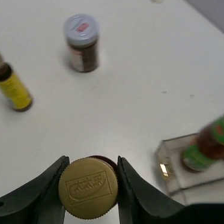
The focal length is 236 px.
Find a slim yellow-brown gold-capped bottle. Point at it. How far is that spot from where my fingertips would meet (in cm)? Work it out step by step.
Where the fingertips would meet: pixel (93, 162), depth: about 14.9 cm
Slim yellow-brown gold-capped bottle: pixel (88, 190), depth: about 10.7 cm
Ahead = object depth - fingertip depth = 10.7 - 14.9 = -4.2 cm
Right of the fingertips: about 0.0 cm
Down from the fingertips: about 0.8 cm
Total distance = sqrt(ahead^2 + right^2 + down^2) = sqrt((-4.2)^2 + 0.0^2 + 0.8^2) = 4.3 cm
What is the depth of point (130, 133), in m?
0.443
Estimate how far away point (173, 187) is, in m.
0.367
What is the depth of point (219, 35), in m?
0.518
